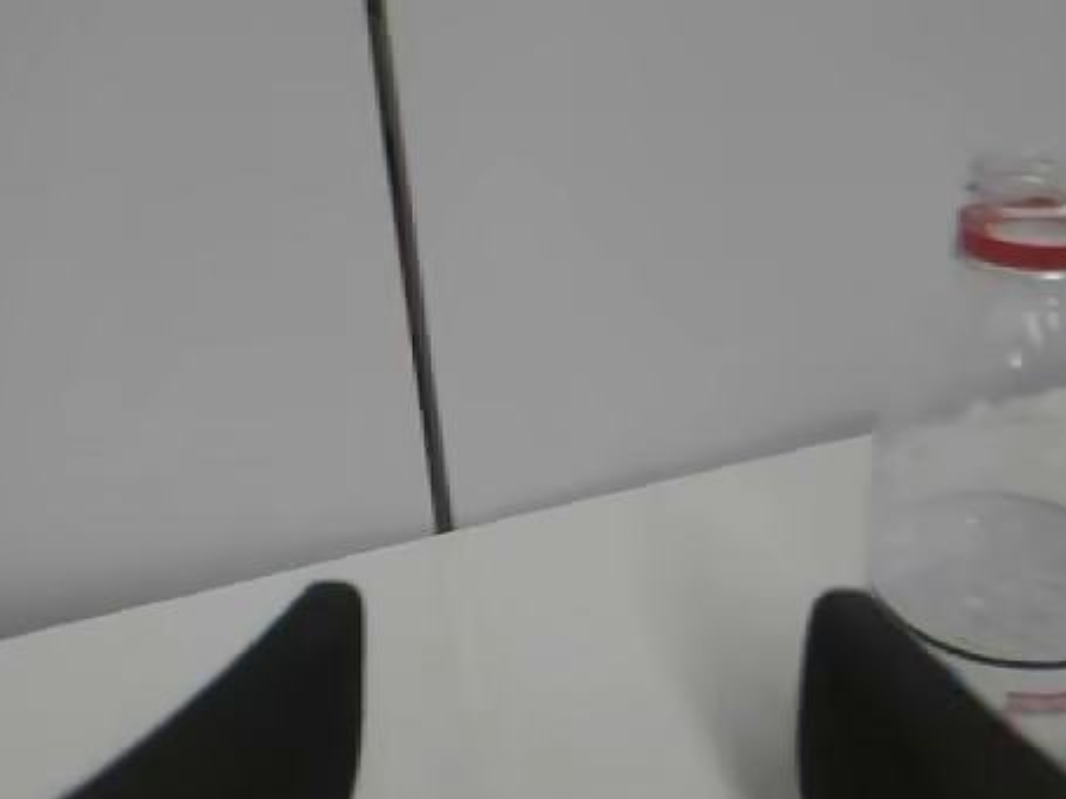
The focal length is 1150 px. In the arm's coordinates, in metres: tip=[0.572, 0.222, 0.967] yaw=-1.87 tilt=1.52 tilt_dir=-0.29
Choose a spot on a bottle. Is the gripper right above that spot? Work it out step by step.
Bottle: at (1022, 514)
Where the gripper would land: below the picture
Offset right in the picture ≈ 0.083 m
Offset up in the picture ≈ 0.104 m
Picture right, in the arm's axes = (cos(yaw), sin(yaw)) = (cos(-1.87), sin(-1.87)) = (-0.295, -0.956)
Picture up, in the arm's axes = (-sin(yaw), cos(yaw)) = (0.956, -0.295)
Move = offset right * picture right + offset up * picture up = 0.083 * (-0.295, -0.956) + 0.104 * (0.956, -0.295) = (0.075, -0.110) m
New position = tip + move = (0.572, 0.222) + (0.075, -0.110) = (0.647, 0.112) m
Length of the move = sqrt(0.075^2 + (-0.110)^2) = 0.133 m
Lined up (within 0.02 m)? 0.133 >= 0.02, so no
